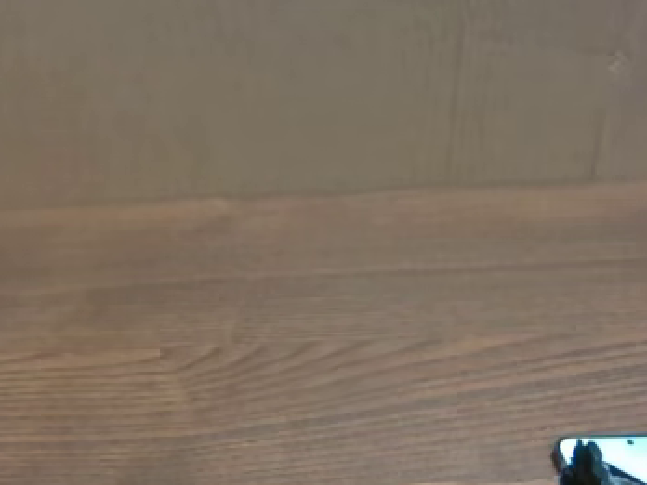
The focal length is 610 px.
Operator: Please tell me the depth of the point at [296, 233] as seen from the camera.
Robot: around 55.2 cm
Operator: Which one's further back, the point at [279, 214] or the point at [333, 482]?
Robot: the point at [279, 214]
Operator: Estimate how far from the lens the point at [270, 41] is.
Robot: around 57.0 cm
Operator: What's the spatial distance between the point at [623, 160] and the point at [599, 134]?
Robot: around 4.0 cm
